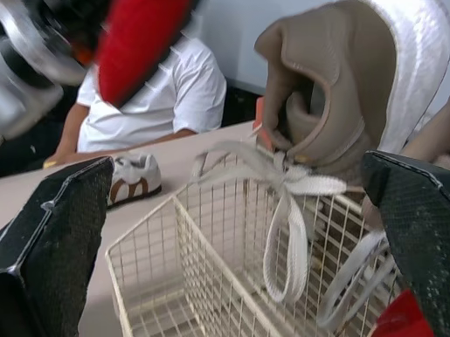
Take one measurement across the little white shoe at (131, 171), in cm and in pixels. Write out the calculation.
Physical size: about 6.5 cm
Endpoints: (129, 155), (135, 197)
Size in pixels = sqrt((135 - 129)^2 + (197 - 155)^2) = 42 px
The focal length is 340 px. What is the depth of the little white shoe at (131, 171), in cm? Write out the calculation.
Distance from the camera = focal length * physical size / size in pixels = 340 * 6.5 / 42 = 52.6 cm
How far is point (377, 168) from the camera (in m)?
0.094
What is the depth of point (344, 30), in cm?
20.3
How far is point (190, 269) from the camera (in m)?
0.315
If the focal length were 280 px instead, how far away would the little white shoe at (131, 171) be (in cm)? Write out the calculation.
Distance from the camera = focal length * physical size / size in pixels = 280 * 6.5 / 42 = 43.3 cm
